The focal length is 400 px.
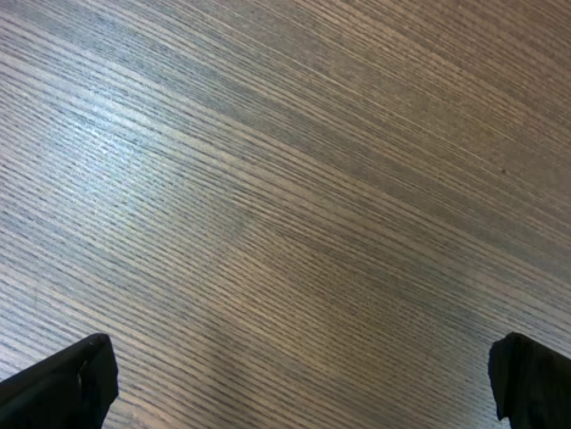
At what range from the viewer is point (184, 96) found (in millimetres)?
168

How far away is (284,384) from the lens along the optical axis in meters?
0.166

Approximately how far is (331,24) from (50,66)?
0.118 meters

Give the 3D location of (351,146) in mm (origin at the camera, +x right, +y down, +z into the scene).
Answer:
(29, -30, 173)

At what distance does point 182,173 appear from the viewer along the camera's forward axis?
16.6 centimetres

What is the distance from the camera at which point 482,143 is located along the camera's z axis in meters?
0.178

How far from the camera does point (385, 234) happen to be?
17.2 cm

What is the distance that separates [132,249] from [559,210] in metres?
0.194

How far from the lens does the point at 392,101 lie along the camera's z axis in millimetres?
175

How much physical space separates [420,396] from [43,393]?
0.150 metres

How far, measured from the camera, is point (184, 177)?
0.166 metres

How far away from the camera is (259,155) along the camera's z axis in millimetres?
169

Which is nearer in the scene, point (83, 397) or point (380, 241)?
point (83, 397)

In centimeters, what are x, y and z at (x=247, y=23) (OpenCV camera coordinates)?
(-1.6, -8.2, 17.1)

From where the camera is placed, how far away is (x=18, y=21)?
0.164 meters

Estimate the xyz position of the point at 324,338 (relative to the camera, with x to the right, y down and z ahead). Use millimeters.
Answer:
(17, 53, 168)

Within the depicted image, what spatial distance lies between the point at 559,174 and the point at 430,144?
0.220 feet

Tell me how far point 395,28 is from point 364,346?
143 mm

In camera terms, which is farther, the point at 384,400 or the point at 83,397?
the point at 384,400
